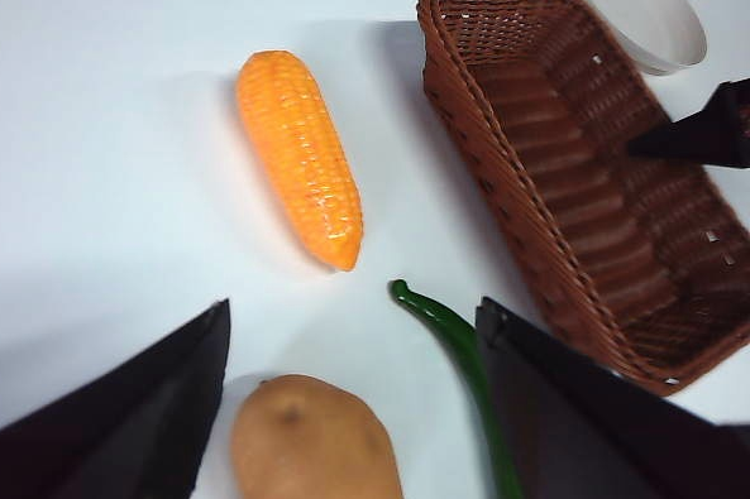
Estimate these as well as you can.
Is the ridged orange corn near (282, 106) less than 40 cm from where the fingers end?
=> yes
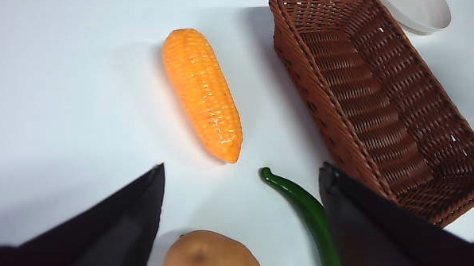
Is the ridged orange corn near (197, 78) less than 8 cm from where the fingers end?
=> no
